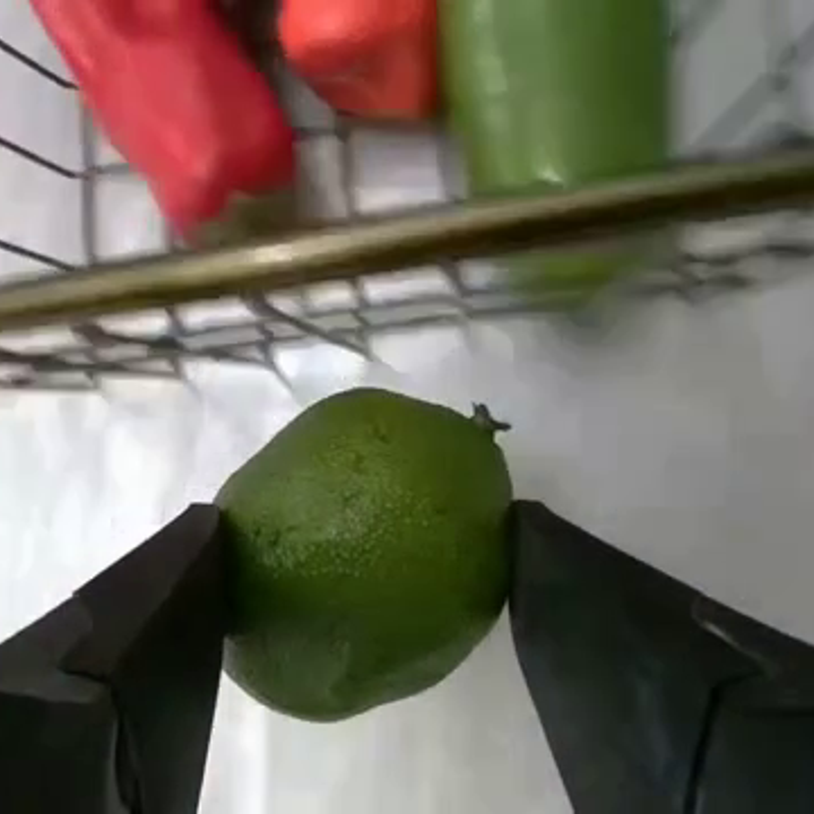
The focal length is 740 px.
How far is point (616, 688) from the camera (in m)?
0.072
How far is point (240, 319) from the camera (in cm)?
19.4
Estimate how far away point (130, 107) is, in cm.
17.5
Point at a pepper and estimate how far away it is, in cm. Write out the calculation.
Location: (179, 98)
Edge pixels: (111, 139), (241, 52)
Size in the image = √((241 - 111)² + (139 - 52)²) = 156 px
Real size ≈ 3.8 cm
Depth = focal length × real size / size in the image = 740 × 3.8 / 156 = 18.0 cm
